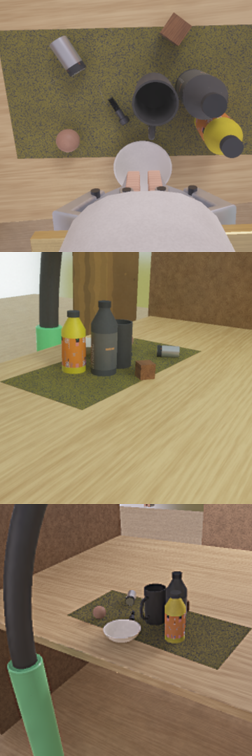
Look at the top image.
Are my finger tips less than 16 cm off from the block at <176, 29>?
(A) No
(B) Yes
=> A
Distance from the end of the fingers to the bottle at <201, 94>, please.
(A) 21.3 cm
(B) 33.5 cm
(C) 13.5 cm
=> A
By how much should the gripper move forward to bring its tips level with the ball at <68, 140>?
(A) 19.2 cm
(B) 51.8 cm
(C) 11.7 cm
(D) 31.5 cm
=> D
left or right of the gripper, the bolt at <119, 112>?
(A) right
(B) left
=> B
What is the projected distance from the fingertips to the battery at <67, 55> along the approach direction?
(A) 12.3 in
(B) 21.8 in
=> A
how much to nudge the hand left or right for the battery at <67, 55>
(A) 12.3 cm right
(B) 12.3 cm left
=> B
